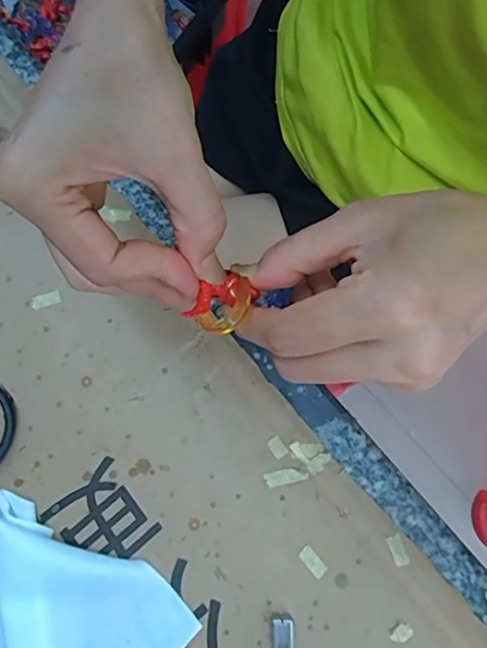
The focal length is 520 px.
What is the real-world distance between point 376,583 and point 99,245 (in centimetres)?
23.8

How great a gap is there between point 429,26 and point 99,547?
333mm

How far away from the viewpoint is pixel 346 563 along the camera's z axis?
0.302 meters

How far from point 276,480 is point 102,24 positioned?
0.803ft

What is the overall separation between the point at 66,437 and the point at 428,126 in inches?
11.63

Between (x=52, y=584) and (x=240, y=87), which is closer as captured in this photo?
(x=52, y=584)

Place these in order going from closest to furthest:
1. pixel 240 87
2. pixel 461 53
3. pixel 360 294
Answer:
pixel 360 294, pixel 461 53, pixel 240 87

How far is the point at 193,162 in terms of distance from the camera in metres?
0.178

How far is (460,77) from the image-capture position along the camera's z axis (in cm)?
27.1

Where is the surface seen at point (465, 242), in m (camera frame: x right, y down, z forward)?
(0.077, -0.030, 0.179)

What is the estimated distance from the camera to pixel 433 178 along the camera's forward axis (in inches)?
13.51

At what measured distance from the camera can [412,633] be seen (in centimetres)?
29.8

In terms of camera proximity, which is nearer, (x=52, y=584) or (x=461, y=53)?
(x=461, y=53)

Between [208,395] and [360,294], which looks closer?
[360,294]

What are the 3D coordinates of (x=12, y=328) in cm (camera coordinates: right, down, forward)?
(-13.9, 0.0, 31.2)

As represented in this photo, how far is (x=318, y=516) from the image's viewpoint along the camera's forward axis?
0.998ft

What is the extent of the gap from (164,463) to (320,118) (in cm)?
26.0

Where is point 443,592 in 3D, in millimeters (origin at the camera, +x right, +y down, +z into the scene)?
(106, 139, 301)

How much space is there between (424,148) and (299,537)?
0.253 m

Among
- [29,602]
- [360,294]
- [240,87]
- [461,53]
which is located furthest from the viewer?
[240,87]

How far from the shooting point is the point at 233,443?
30.7cm

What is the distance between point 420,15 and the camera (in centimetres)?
25.4

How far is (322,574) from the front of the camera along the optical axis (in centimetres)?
30.0
